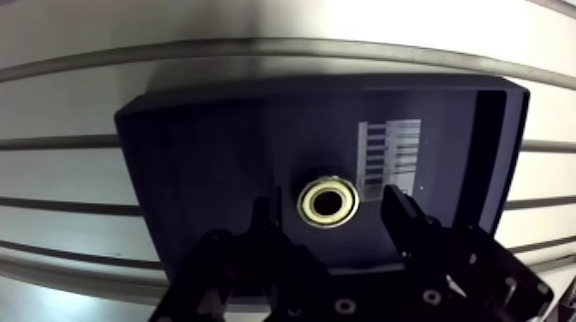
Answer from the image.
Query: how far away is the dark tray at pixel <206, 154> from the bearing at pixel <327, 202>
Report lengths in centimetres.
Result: around 7.2 cm
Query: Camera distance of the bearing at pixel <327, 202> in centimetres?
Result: around 18.1 cm
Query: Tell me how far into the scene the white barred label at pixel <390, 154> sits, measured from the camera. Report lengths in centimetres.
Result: around 17.5 cm
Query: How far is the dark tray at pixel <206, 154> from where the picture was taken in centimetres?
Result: around 17.5 cm
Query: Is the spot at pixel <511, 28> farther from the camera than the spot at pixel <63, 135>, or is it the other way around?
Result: the spot at pixel <63, 135>
